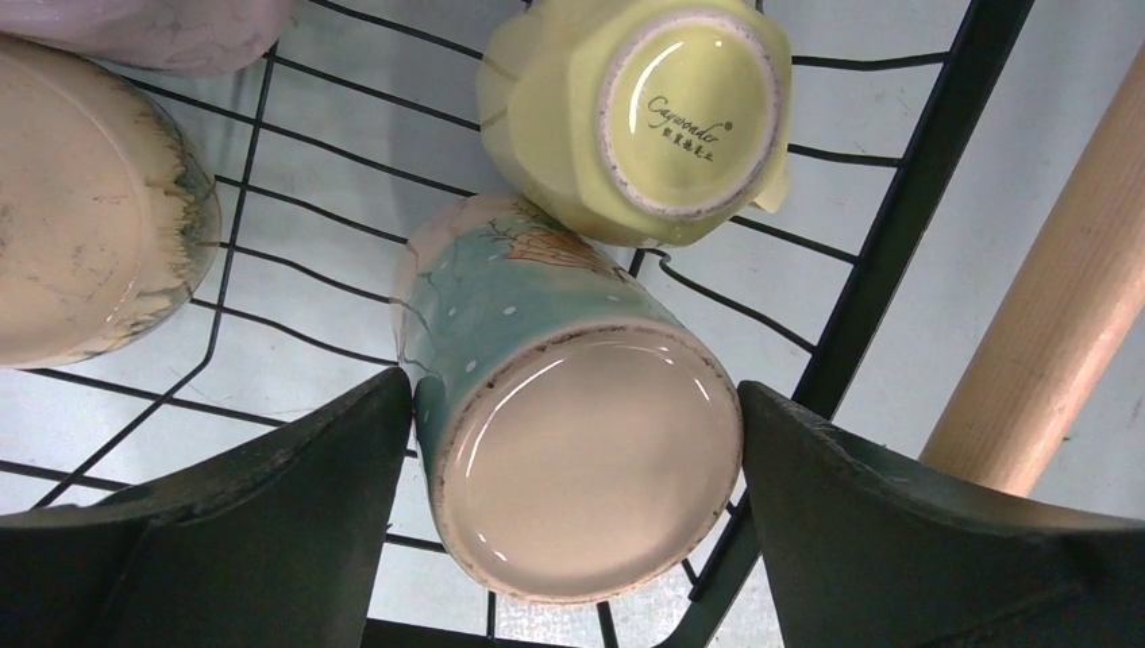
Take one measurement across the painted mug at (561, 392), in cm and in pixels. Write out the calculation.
Actual span ~ 6.9 cm
Edges: (416, 424), (716, 360)
Span in pixels = sqrt((716 - 416)**2 + (424 - 360)**2) = 307 px
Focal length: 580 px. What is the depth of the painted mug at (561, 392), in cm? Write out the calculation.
Depth = focal length * actual span / span in pixels = 580 * 6.9 / 307 = 13.0 cm
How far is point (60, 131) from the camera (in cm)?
16.0
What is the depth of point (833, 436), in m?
0.102
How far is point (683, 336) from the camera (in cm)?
12.6
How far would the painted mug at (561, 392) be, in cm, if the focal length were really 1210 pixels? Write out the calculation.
Depth = focal length * actual span / span in pixels = 1210 * 6.9 / 307 = 27.2 cm
